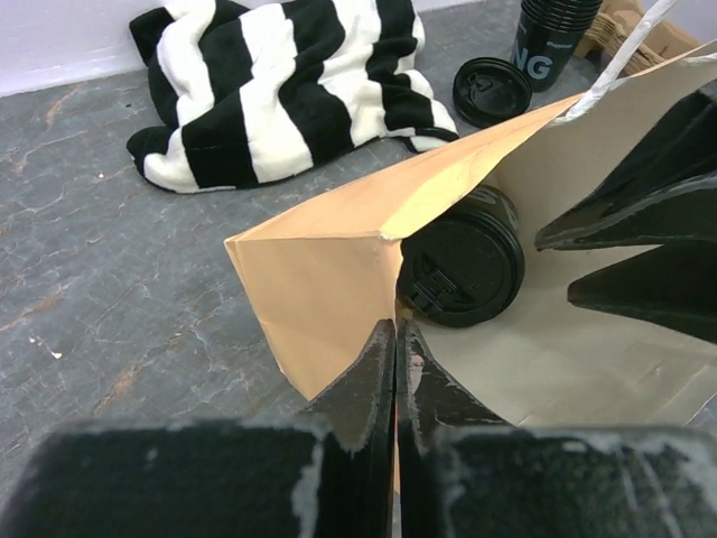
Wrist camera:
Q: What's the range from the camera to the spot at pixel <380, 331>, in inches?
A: Approximately 5.2 in.
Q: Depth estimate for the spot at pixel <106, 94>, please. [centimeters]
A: Approximately 55.3 cm.
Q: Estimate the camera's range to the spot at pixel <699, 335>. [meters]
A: Approximately 0.147 m.
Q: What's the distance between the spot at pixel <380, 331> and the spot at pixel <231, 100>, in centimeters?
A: Approximately 38.9 cm.
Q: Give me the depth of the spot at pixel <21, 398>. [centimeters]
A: Approximately 36.5 cm.
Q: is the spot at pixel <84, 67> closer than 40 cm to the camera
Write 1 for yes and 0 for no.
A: 0
